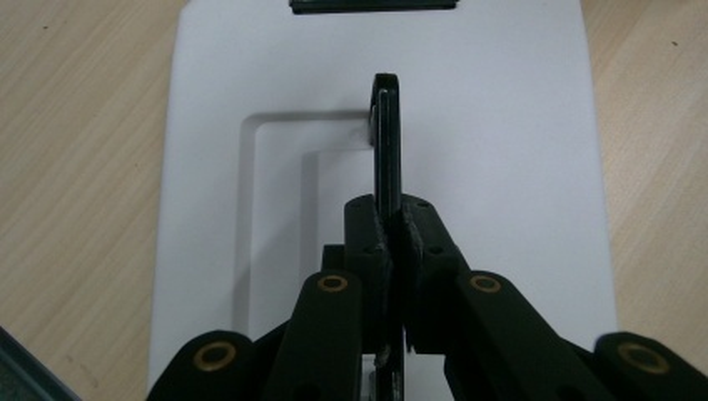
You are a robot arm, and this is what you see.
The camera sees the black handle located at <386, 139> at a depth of 10.3 cm.
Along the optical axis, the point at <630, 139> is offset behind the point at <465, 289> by 9.5 cm.
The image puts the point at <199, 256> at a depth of 14.3 cm.
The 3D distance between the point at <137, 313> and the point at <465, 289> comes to 15.9 cm.
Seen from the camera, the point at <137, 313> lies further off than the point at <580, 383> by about 11.8 cm.
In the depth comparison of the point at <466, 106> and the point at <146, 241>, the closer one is the point at <466, 106>.
